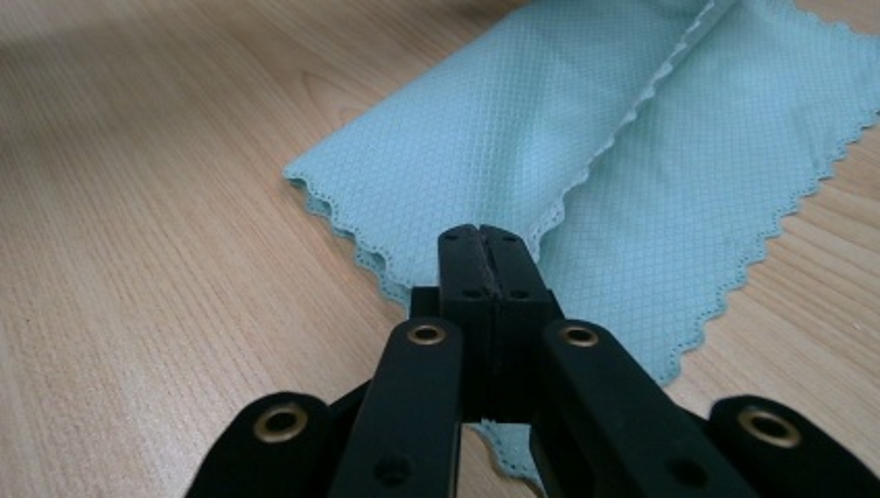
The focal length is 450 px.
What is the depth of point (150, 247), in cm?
14.2
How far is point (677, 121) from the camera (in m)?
0.177
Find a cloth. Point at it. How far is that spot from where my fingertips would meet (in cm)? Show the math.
Where the fingertips would meet: at (475, 275), depth ≈ 11.2 cm
Cloth: at (631, 127), depth ≈ 17.4 cm
Forward = object depth - fingertip depth = 17.4 - 11.2 = 6.2 cm
Right of the fingertips ≈ 6.6 cm
Down from the fingertips ≈ -5.3 cm
Straight-line distance = √(forward² + right² + down²) = √(6.2² + 6.6² + (-5.3)²) = 10.5 cm
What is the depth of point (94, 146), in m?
0.168
